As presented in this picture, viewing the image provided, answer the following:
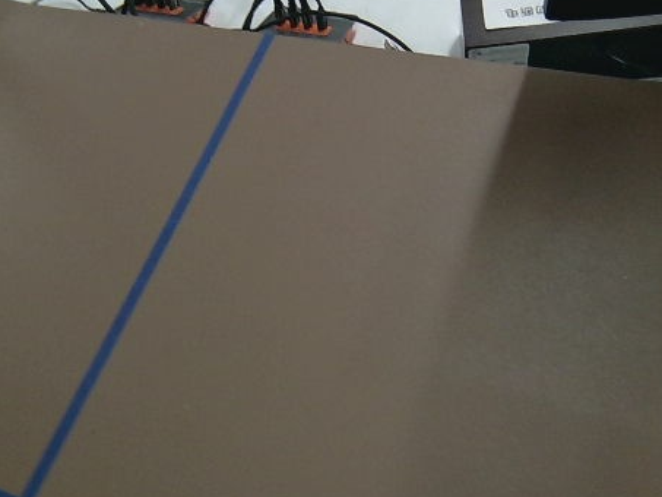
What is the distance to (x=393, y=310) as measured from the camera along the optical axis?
1.454ft

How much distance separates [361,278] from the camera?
45.8 centimetres

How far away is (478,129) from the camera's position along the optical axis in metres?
0.490

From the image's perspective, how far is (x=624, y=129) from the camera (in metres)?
0.465

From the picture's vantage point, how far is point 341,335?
0.443m

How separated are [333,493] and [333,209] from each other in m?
0.191

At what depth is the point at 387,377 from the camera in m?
0.425

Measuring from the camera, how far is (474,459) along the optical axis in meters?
0.393

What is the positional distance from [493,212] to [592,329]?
3.92 inches

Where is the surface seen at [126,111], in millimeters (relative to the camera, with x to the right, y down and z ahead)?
(-176, -118, 574)

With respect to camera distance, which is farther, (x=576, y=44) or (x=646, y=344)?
(x=576, y=44)

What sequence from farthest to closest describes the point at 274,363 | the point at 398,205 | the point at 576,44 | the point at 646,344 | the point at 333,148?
1. the point at 576,44
2. the point at 333,148
3. the point at 398,205
4. the point at 274,363
5. the point at 646,344

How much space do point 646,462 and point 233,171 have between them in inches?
13.30

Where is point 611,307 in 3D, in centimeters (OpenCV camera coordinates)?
(17.1, 3.6, 41.4)

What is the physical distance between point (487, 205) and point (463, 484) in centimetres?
18.2

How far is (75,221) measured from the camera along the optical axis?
0.532 meters

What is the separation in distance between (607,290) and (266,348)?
21.9 cm

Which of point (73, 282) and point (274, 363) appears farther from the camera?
point (73, 282)

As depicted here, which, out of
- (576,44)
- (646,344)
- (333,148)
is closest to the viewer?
(646,344)

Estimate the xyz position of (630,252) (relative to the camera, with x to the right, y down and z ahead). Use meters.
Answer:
(0.188, 0.002, 0.427)

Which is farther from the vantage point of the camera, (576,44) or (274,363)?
(576,44)

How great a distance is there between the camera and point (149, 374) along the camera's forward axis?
1.509 ft

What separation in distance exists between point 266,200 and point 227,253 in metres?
0.049
